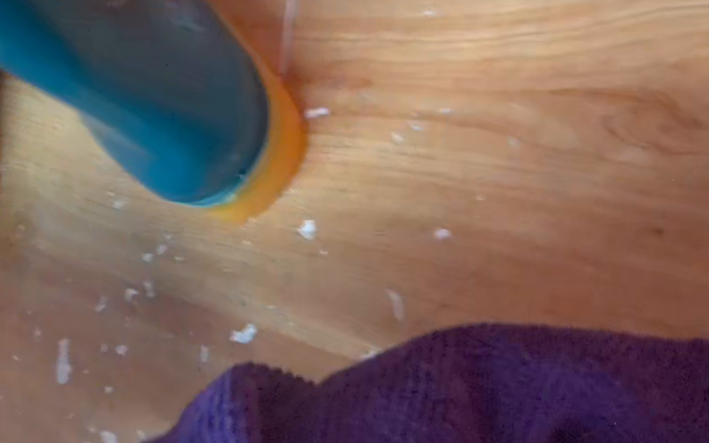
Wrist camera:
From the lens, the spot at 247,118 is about 0.195 meters away.
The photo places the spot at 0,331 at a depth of 0.292 meters.
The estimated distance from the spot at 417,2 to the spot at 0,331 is 0.252 meters.
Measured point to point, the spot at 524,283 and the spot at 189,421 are 0.136 meters apart.
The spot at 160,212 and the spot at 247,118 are 0.088 meters apart.
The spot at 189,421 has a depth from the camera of 0.072 meters.
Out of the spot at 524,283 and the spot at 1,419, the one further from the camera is the spot at 1,419.
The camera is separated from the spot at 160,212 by 0.261 meters.
